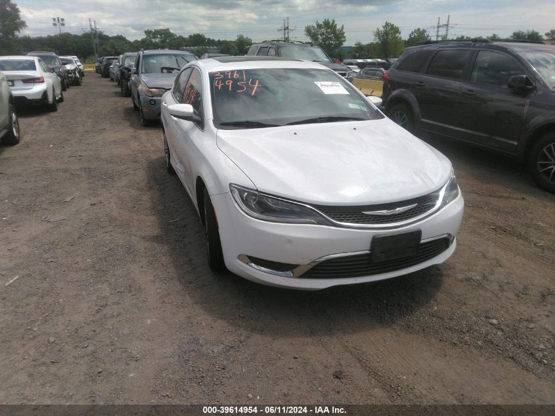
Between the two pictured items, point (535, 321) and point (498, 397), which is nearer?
point (498, 397)

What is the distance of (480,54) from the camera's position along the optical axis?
6.48m

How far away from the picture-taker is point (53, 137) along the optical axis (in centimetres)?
916

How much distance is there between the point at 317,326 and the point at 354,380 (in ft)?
1.69

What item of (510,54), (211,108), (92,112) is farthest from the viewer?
(92,112)

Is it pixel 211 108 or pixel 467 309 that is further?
pixel 211 108

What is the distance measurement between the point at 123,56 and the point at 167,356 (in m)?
19.5

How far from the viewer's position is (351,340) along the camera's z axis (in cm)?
280

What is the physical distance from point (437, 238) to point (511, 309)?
74 centimetres

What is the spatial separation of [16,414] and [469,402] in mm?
2349

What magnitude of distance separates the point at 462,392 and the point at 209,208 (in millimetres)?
2033

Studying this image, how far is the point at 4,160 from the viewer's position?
7277 millimetres

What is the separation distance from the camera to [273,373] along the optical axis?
2.53 meters

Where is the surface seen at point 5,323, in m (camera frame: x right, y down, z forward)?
(-1.86, 0.79, 3.00)

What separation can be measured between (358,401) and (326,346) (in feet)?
1.56

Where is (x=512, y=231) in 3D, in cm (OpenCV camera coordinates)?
(234, 24, 438)

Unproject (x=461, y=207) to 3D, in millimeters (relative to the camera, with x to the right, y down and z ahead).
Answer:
(1349, -5, 3227)

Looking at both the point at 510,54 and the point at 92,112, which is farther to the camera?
the point at 92,112

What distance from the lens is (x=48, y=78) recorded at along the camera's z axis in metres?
12.4

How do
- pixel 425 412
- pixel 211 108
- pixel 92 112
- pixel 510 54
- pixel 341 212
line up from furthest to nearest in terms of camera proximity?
pixel 92 112 > pixel 510 54 > pixel 211 108 > pixel 341 212 > pixel 425 412

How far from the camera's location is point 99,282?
3.51m

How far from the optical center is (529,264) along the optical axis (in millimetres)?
3721

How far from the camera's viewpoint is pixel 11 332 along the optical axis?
2.91 metres
